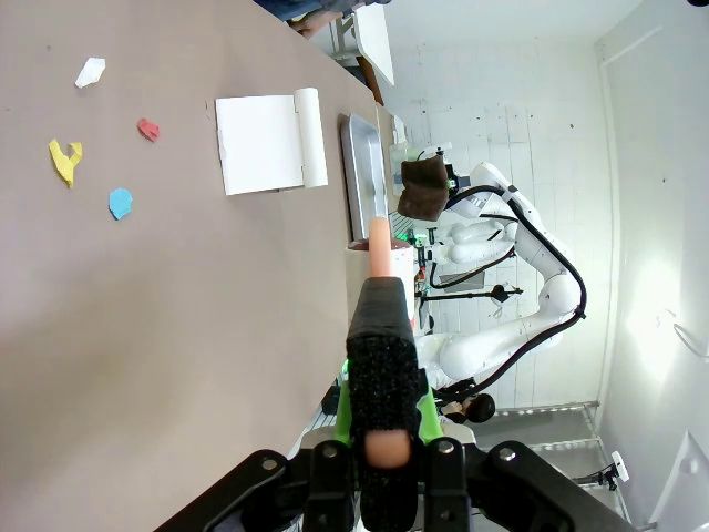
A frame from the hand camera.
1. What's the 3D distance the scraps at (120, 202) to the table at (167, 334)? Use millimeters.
113
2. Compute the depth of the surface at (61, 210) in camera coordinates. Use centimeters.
20.5
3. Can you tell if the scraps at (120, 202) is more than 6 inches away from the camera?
Yes.
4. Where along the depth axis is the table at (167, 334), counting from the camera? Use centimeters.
30.1
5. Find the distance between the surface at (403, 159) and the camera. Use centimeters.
223.5
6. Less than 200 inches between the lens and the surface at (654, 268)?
Yes.
